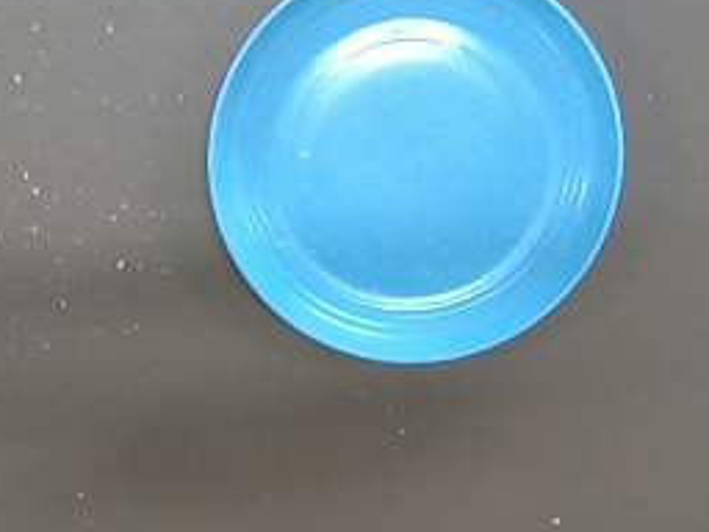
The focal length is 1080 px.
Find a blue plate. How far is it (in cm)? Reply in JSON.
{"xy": [419, 134], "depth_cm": 52.9}
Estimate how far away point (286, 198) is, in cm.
53.5
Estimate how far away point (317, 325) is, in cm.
53.5
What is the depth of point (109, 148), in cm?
53.8
